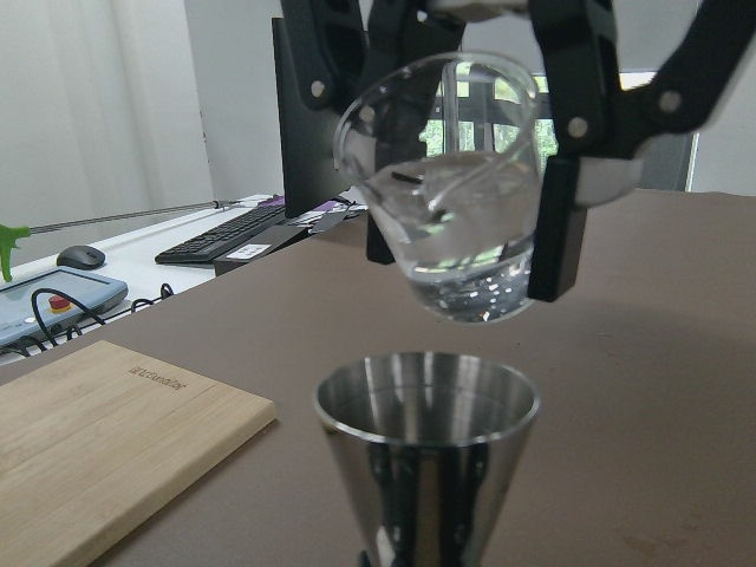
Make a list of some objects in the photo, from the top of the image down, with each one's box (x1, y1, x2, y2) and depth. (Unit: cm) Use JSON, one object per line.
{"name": "black computer monitor", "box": [272, 18, 350, 217], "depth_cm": 99.3}
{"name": "black keyboard", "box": [155, 204, 285, 263], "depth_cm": 116.5}
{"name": "black box", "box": [213, 224, 308, 276], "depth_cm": 109.4}
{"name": "black computer mouse", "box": [57, 246, 105, 271], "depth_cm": 115.1}
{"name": "wooden cutting board", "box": [0, 341, 275, 567], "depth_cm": 40.9}
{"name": "silver metal cup", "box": [315, 353, 540, 567], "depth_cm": 10.6}

